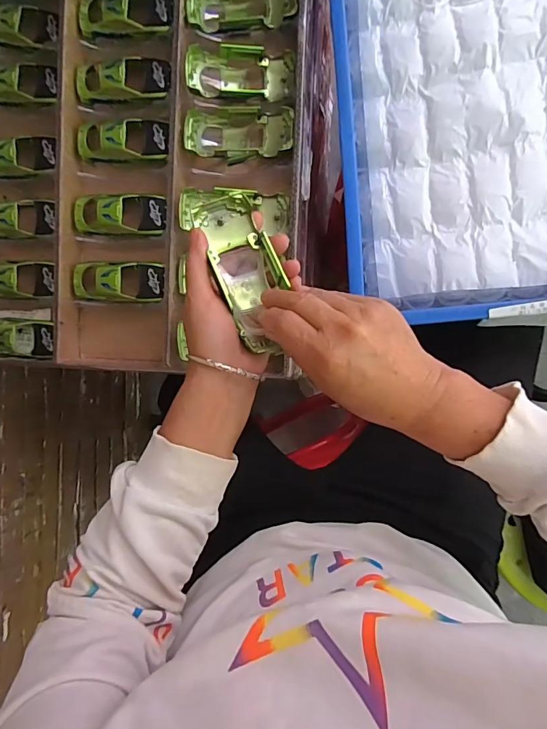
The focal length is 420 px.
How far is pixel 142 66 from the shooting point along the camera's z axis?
51.2cm

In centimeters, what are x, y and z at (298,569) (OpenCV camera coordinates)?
(2.0, 16.4, 34.7)

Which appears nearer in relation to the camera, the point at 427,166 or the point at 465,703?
the point at 465,703

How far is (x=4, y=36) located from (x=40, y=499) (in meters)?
0.725

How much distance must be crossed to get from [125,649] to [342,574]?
6.22 inches

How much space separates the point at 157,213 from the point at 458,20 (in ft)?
1.356

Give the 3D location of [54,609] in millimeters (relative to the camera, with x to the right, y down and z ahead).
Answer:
(-161, 180, 318)

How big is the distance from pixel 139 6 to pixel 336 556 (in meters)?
0.662

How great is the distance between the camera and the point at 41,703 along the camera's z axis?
25.1cm

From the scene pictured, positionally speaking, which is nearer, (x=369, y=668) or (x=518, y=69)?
(x=369, y=668)

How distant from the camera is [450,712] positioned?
210 millimetres

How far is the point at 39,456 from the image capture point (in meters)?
0.769

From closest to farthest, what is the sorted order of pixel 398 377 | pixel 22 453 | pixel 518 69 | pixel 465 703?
1. pixel 465 703
2. pixel 398 377
3. pixel 518 69
4. pixel 22 453

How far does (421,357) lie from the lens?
291 mm

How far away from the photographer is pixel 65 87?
51.9 centimetres

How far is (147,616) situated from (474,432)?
0.273 metres

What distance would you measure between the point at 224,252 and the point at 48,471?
647 mm

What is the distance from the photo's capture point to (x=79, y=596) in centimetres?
31.1

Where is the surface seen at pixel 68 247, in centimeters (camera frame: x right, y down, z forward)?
(-26.6, -15.4, 54.0)

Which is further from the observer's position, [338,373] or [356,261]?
[356,261]

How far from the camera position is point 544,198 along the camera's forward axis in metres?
0.461

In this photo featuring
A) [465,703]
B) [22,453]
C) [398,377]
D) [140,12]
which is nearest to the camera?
[465,703]

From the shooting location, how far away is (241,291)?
36.2 cm
